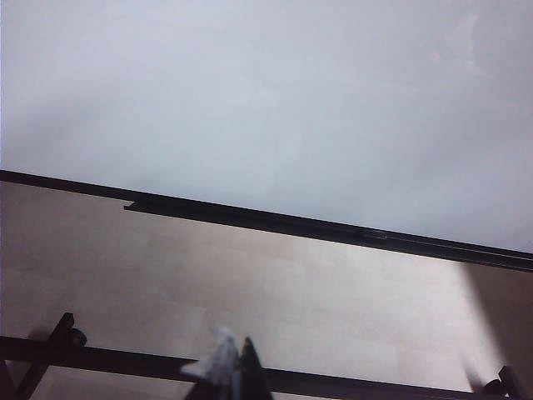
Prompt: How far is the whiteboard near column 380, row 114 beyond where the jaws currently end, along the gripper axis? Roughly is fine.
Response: 37 centimeters

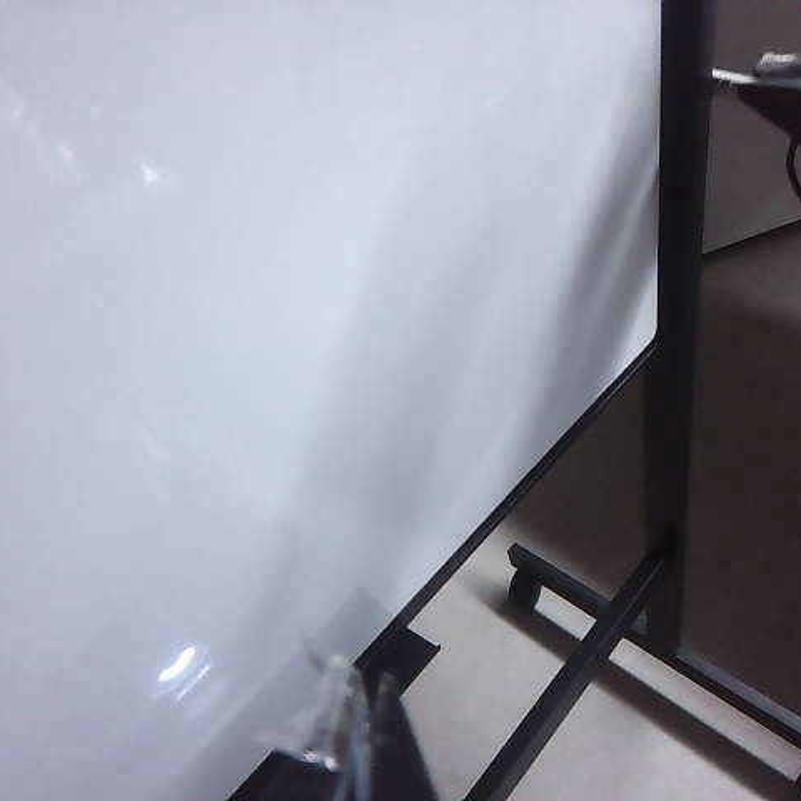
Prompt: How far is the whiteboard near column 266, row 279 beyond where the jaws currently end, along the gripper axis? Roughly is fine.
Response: 23 centimeters

